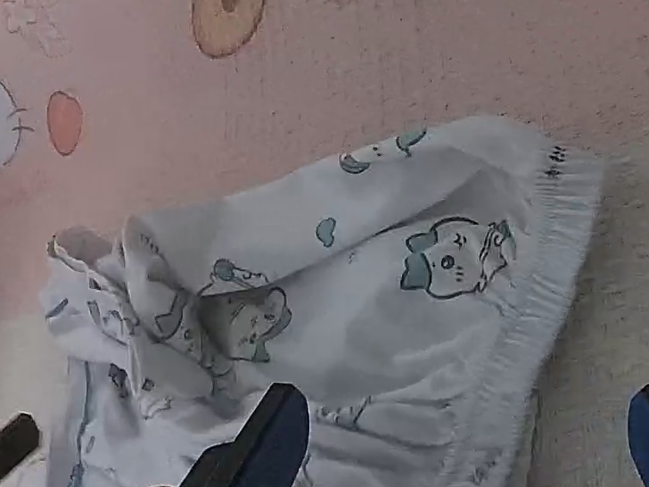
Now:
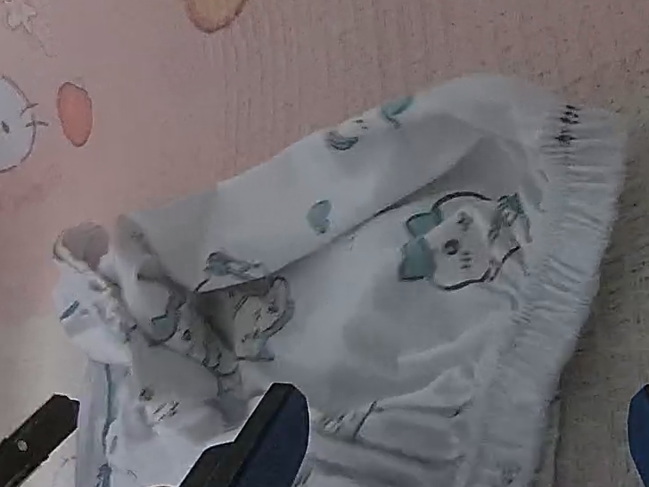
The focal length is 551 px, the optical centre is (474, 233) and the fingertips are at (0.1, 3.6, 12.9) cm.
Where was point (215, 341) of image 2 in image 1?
[209, 345]
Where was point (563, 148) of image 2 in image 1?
[551, 181]
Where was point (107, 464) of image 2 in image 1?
[81, 464]
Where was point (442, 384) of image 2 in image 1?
[434, 380]
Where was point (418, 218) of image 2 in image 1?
[417, 237]
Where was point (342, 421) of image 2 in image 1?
[341, 412]
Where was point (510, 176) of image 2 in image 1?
[498, 205]
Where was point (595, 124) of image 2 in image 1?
[579, 162]
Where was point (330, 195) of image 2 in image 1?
[336, 214]
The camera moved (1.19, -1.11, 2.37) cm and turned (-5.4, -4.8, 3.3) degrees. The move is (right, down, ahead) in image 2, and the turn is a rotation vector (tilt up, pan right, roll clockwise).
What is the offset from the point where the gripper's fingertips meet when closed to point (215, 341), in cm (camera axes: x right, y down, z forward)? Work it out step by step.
Match in image 1: (209, 345)
Lens distortion: large, but it mostly cancels out here
Corrected for the turn = (209, 345) rotated by (5.4, 4.8, -3.3) degrees = (272, 302)
Parallax in x = 272 - 215 = 57 px
Pixels from centre = 272 - 474 = -202 px
Depth = (focal length * move right - pixels from centre * move ahead) / parallax = (551 * 1.19 - (-202) * 2.37) / 57 = (655.69 - (-478.74)) / 57 = 1134.43 / 57 = 19.9 cm
Right of the camera ≈ -10.2 cm
Down from the camera ≈ 4.3 cm
Offset = (right, down, depth) - fingertips = (-10.2, 4.3, 19.9) - (0.1, 3.6, 12.9) = (-10.3, 0.7, 7.0) cm
If I closed now, would that point be between the fingertips? no
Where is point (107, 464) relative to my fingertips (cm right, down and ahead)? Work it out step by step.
Match in image 1: (81, 464)
Lens distortion: too large to triangulate
Depth by eye ≈ 23.9 cm
Right of the camera ≈ -20.6 cm
Down from the camera ≈ 13.0 cm
Offset = (right, down, depth) - fingertips = (-20.6, 13.0, 23.9) - (0.1, 3.6, 12.9) = (-20.7, 9.4, 11.0) cm
If I closed now, would that point be between the fingertips? no
